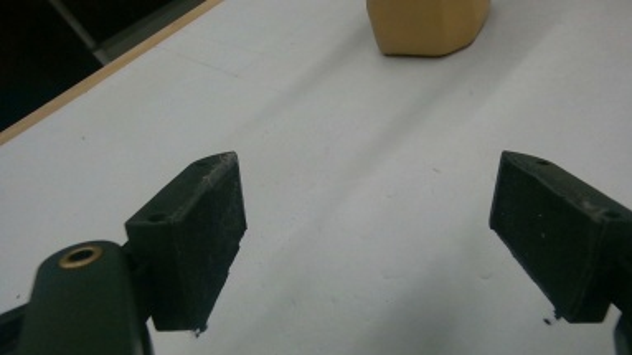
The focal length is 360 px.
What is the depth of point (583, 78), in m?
0.179
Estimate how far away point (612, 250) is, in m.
0.072
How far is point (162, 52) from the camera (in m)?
0.347
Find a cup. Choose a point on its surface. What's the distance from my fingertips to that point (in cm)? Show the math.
Where the fingertips would meet: pixel (365, 183), depth ≈ 10.8 cm
Cup: pixel (428, 25), depth ≈ 20.4 cm
Forward = object depth - fingertip depth = 20.4 - 10.8 = 9.6 cm
Right of the fingertips ≈ 4.0 cm
Down from the fingertips ≈ -9.4 cm
Total distance = sqrt(forward^2 + right^2 + down^2) = sqrt(9.6^2 + 4.0^2 + (-9.4)^2) = 14.0 cm
